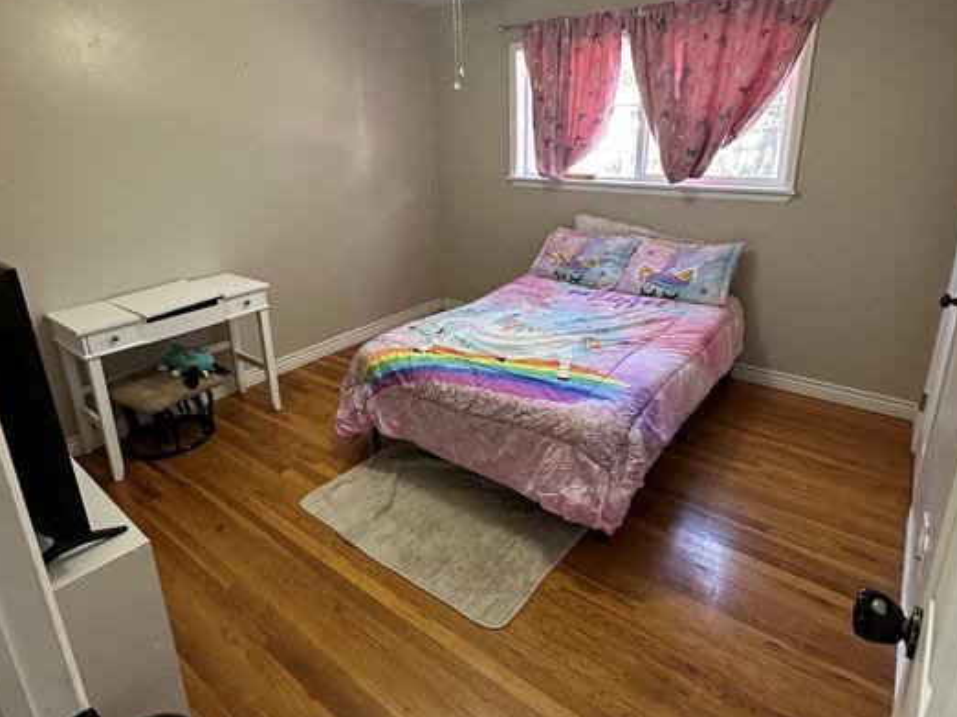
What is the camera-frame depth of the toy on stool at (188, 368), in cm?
290.6
